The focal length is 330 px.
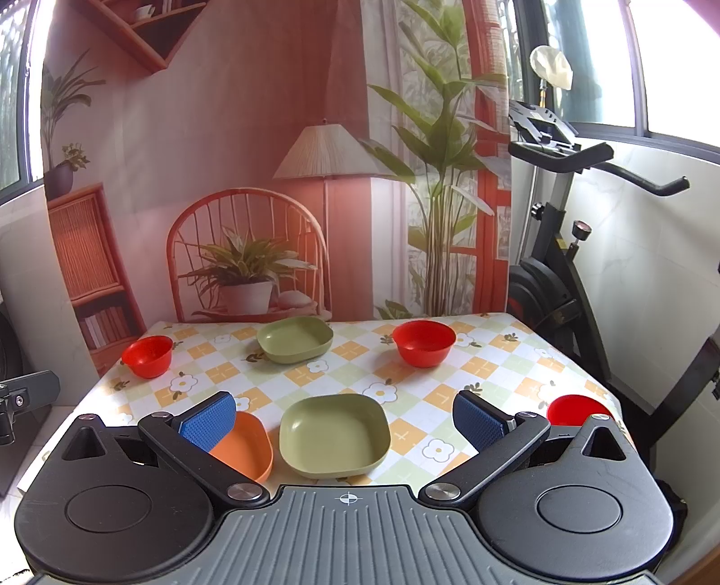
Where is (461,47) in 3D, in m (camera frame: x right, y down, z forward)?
(0.295, -0.673, 0.613)

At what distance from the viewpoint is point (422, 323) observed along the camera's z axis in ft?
2.119

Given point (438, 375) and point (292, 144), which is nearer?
point (438, 375)

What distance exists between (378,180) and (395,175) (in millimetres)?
45

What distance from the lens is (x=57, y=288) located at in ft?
3.244

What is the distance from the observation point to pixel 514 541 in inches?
1.60

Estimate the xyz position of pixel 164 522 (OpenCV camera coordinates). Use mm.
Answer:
(-31, 36, 44)

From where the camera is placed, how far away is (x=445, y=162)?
2.457 ft

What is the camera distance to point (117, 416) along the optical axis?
486mm

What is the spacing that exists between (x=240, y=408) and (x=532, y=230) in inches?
43.21

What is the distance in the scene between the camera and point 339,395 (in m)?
0.498

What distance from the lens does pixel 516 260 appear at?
44.79 inches

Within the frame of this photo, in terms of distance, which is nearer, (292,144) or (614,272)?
(292,144)

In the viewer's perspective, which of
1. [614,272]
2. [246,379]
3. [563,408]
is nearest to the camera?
[563,408]

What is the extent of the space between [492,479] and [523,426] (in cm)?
2.7

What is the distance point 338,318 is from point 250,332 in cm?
25.8

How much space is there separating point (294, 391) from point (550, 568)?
1.799 feet

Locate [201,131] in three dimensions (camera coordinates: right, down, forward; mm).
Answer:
(-322, -411, 629)

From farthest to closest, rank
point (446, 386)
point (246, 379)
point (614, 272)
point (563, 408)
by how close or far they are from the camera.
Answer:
1. point (614, 272)
2. point (246, 379)
3. point (446, 386)
4. point (563, 408)

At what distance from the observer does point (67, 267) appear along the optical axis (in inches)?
27.09

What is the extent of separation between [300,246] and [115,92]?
63.6 centimetres

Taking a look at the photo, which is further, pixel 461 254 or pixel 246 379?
pixel 461 254

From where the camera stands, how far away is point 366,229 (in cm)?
80.8
